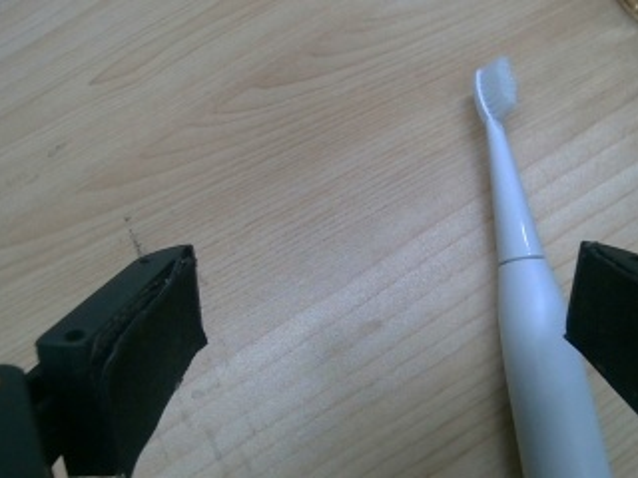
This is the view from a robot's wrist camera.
Q1. Depth order question: does the point at (8,263) come after the white toothbrush at pixel (539,329) going away from the camera? (Y/N)
A1. Y

Q2. Depth of the point at (186,200) from the viewer (mm)?
A2. 198 millimetres

Q3. closest to cam between the point at (270,180) and the point at (493,269)?
A3. the point at (493,269)

Q4. am i right that the point at (393,126) is further from camera than the point at (429,353)
(Y/N)
A4. Y

Q5. Compute the norm of the vector from the point at (270,180) to the white toothbrush at pixel (539,329). (Unit: mm)
A5. 122 millimetres

Q6. Depth of the point at (361,253) from the viewer (mm)?
A6. 176 millimetres

